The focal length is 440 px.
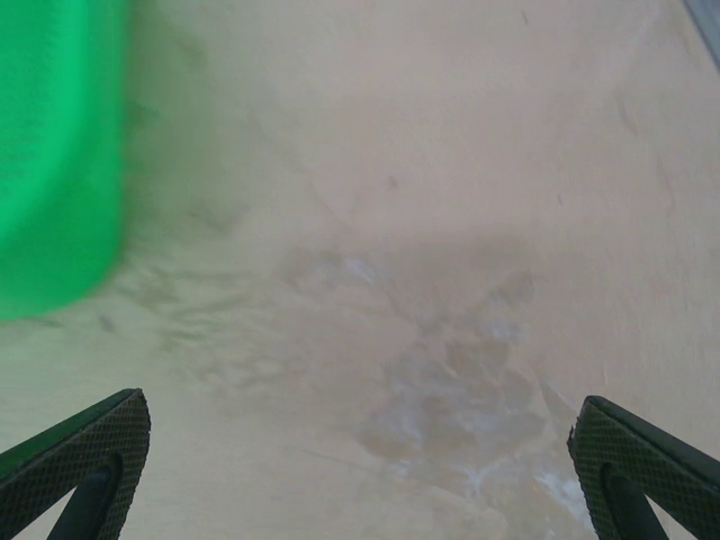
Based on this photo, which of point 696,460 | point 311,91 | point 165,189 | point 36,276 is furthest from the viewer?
point 311,91

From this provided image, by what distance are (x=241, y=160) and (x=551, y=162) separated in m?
0.179

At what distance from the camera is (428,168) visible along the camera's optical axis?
0.252m

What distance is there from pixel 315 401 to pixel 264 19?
0.262m

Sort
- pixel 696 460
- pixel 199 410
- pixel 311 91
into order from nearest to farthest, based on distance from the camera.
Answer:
pixel 696 460
pixel 199 410
pixel 311 91

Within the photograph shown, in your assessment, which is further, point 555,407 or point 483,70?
point 483,70

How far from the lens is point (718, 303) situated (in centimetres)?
21.7

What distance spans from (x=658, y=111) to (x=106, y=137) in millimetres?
331

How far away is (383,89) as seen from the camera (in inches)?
10.97

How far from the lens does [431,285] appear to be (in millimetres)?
221

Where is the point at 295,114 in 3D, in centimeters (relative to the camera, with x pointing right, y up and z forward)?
(-3.8, 9.3, 26.9)

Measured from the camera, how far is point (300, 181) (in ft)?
0.813

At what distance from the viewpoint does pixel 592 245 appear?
231mm

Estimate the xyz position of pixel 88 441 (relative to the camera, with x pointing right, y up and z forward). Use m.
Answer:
(-0.047, -0.030, 0.076)

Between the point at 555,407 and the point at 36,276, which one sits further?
the point at 36,276

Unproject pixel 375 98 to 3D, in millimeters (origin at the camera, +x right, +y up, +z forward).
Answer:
(11, 105, 275)

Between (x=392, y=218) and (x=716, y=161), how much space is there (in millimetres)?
193

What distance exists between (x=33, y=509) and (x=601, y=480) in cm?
9.8

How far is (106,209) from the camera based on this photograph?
0.231 metres

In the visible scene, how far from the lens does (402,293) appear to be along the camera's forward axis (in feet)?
0.719

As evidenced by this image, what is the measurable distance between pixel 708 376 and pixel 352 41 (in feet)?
0.913

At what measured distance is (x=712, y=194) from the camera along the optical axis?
245 millimetres

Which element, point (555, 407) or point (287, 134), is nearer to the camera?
point (555, 407)
